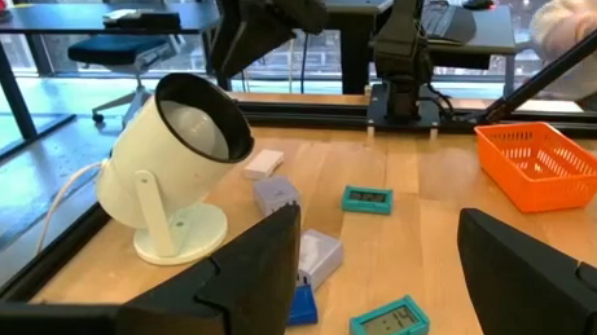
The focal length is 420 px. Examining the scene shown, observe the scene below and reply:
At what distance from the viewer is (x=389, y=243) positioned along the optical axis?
468mm

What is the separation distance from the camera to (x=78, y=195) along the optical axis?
2.250 metres

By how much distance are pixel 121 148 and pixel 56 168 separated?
7.937 feet

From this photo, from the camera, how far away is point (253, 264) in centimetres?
7.3

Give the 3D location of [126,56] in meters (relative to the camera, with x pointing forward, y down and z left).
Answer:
(2.545, -0.658, 1.005)

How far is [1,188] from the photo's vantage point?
2.364 metres

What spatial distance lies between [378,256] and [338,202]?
4.45 inches

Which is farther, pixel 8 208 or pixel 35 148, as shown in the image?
pixel 35 148

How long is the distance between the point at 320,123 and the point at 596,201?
440 millimetres

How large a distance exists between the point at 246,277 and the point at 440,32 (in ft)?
3.471

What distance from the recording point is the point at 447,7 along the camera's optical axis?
126.8cm

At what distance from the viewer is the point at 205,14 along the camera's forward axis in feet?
7.166

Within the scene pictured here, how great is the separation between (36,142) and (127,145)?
9.344 feet

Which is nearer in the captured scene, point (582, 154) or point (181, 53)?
point (582, 154)

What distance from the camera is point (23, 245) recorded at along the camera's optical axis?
1926 mm

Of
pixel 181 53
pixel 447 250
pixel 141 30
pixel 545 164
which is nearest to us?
pixel 447 250

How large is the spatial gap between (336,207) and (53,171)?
95.03 inches

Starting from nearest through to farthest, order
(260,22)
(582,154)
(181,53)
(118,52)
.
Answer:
(260,22), (582,154), (118,52), (181,53)

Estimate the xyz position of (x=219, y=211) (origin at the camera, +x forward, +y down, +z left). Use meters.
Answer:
(0.533, 0.054, 0.096)

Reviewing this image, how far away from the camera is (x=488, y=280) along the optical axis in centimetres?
8.5

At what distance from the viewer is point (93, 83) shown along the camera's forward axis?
3717 mm

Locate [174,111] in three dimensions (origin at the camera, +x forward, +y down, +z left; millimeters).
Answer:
(430, -56, 122)
